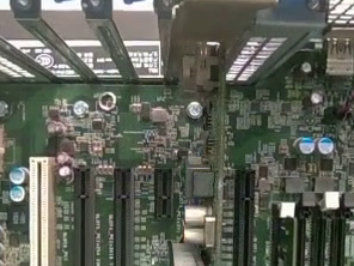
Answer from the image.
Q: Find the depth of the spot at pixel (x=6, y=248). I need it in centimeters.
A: 23.6 centimeters
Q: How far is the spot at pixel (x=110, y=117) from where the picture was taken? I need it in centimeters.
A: 24.3 centimeters
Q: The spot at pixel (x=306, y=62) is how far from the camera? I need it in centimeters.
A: 24.0 centimeters
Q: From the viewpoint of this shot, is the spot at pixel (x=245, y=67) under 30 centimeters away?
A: Yes
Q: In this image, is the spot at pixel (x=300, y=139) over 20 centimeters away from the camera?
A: Yes
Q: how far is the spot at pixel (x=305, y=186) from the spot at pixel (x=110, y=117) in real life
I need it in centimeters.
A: 10.6 centimeters
